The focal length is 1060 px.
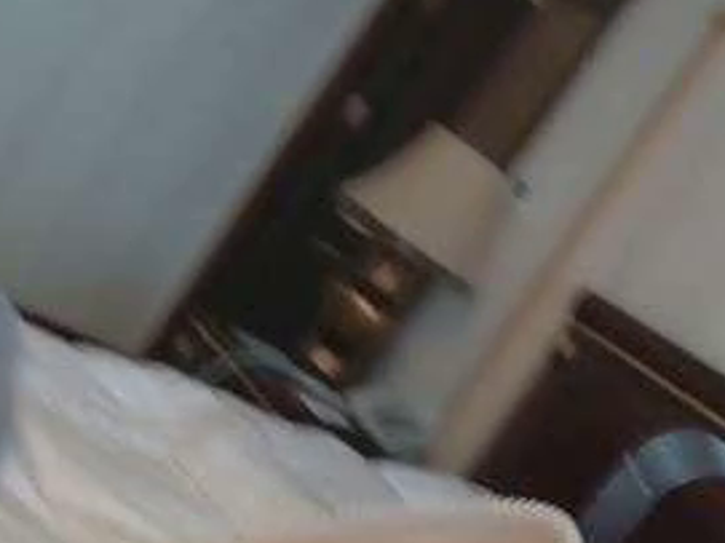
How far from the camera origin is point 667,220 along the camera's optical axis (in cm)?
250.2

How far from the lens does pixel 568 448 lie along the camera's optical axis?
7.713ft

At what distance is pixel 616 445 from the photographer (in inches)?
89.27

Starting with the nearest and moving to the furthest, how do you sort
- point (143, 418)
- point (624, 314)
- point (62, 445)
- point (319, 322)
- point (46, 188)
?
1. point (62, 445)
2. point (143, 418)
3. point (624, 314)
4. point (319, 322)
5. point (46, 188)

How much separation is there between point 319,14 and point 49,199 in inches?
42.23

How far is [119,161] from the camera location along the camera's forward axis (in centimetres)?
365.4

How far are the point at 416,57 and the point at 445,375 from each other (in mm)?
1443

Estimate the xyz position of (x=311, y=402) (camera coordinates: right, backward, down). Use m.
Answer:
(-0.111, -2.464, 0.304)

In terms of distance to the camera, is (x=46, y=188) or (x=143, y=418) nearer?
(x=143, y=418)

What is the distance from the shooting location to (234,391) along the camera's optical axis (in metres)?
2.418

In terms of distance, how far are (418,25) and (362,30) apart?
0.634ft

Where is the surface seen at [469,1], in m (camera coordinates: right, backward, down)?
(0.384, -3.811, -0.932)

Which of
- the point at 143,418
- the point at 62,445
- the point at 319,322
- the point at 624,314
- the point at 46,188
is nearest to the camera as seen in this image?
the point at 62,445

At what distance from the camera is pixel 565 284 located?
2.632 m

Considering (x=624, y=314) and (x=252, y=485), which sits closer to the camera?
(x=252, y=485)

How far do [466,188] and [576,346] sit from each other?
494mm

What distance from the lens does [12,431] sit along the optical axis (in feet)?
4.225

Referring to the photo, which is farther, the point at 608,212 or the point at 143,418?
the point at 608,212

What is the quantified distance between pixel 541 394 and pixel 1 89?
191.5cm

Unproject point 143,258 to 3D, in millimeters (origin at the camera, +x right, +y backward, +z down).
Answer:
(-723, -3801, -31)

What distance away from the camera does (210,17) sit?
362.3 cm

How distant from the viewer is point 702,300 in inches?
91.48

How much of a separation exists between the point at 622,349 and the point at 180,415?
1073mm
